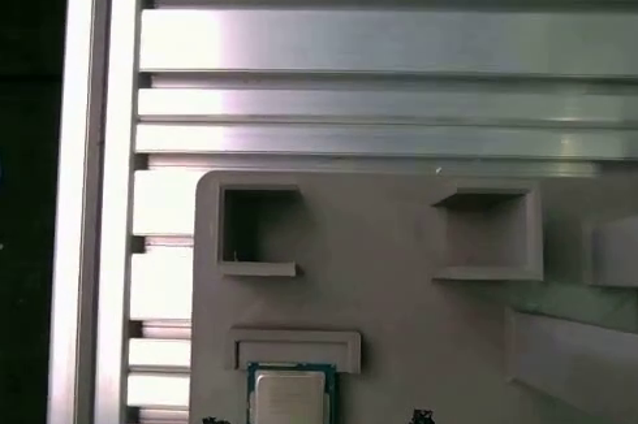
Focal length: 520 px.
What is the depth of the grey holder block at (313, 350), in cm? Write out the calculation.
Actual size ~ 5.6 cm
Edge pixels: (229, 348), (360, 352)
Apparent size = sqrt((360 - 229)**2 + (352 - 348)**2) = 131 px
Distance from the camera = focal length * actual size / apparent size = 520 * 5.6 / 131 = 22.2 cm
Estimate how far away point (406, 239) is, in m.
0.234
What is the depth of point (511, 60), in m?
0.245
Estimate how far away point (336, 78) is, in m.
0.248
